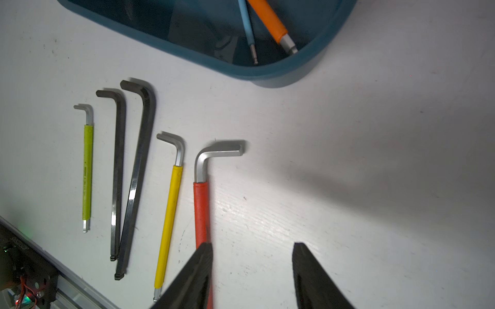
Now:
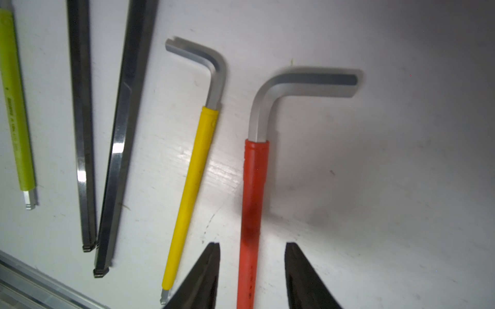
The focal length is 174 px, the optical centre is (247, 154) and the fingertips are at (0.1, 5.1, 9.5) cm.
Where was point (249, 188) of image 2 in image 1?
[199, 211]
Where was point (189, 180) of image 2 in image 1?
[169, 207]
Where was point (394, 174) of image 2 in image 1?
[278, 197]
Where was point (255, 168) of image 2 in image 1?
[200, 198]
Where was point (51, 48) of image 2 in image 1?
[107, 140]
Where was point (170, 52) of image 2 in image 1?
[159, 139]
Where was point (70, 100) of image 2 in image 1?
[113, 165]
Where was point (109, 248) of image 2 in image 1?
[125, 257]
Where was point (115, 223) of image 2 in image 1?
[129, 239]
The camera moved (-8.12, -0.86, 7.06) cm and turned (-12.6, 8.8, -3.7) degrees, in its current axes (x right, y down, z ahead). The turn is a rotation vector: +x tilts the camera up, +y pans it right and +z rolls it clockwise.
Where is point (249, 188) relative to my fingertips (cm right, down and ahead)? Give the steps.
Same point in image 1: (199, 211)
Lens distortion: small
Corrected for the turn = (199, 211) rotated by (12.6, -8.8, 3.7) degrees = (169, 169)
Parallax in x = 169 - 249 = -80 px
Pixels from centre = 169 - 247 = -78 px
Depth = (focal length * move right - pixels from centre * move ahead) / parallax = (174 * (-8.12) - (-78) * 7.06) / (-80) = (-1412.88 - (-550.68)) / (-80) = -862.2 / (-80) = 10.8 cm
Right of the camera = (x - centre x) * depth / focal length = (249 - 247) * 10.8 / 174 = 0.1 cm
Down from the camera = (y - centre y) * depth / focal length = (188 - 154) * 10.8 / 174 = 2.1 cm
Offset = (right, down, depth) - fingertips = (0.1, 2.1, 10.8) - (0.1, 5.1, 9.5) = (0.0, -3.0, 1.3) cm
Would closing now pinch that exact spot? no
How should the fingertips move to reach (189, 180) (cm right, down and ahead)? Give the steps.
Same point in image 1: (169, 207)
Lens distortion: small
Corrected for the turn = (169, 207) rotated by (12.6, -8.8, 3.7) degrees = (136, 164)
Parallax in x = 136 - 189 = -53 px
Pixels from centre = 136 - 247 = -111 px
Depth = (focal length * move right - pixels from centre * move ahead) / parallax = (174 * (-8.12) - (-111) * 7.06) / (-53) = (-1412.88 - (-783.66)) / (-53) = -629.22 / (-53) = 11.9 cm
Right of the camera = (x - centre x) * depth / focal length = (189 - 247) * 11.9 / 174 = -4.0 cm
Down from the camera = (y - centre y) * depth / focal length = (180 - 154) * 11.9 / 174 = 1.8 cm
Offset = (right, down, depth) - fingertips = (-4.0, 1.8, 11.9) - (0.1, 5.1, 9.5) = (-4.1, -3.3, 2.4) cm
Would closing now pinch that exact spot? no
